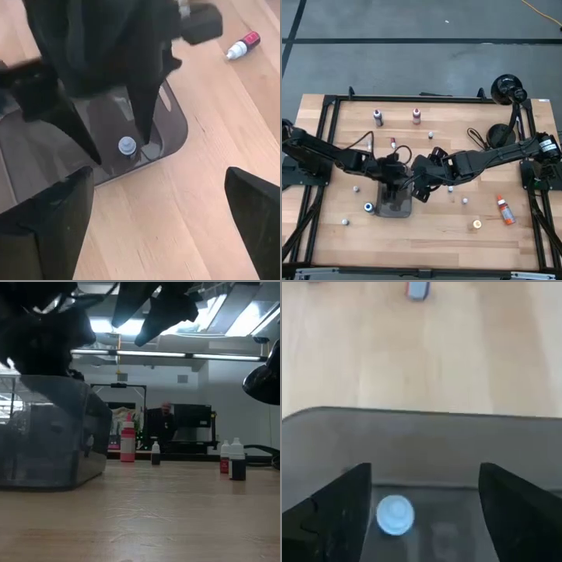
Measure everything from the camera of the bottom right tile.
How far should the jaws open to grab the white cap @ (394, 516)? Tell me briefly. Somewhere near 1.7 cm.
